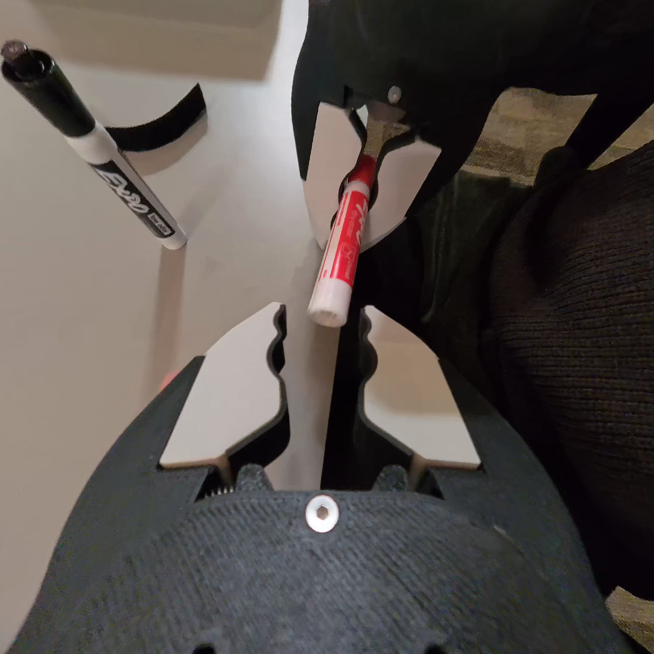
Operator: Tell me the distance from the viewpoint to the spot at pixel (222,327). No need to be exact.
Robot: It's roughly 20 cm from the lens.
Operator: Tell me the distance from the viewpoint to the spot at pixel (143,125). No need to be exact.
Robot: It's roughly 21 cm from the lens.
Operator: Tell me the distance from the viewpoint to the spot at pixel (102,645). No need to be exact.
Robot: It's roughly 4 cm from the lens.
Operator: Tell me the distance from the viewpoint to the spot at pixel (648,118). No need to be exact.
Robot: It's roughly 131 cm from the lens.
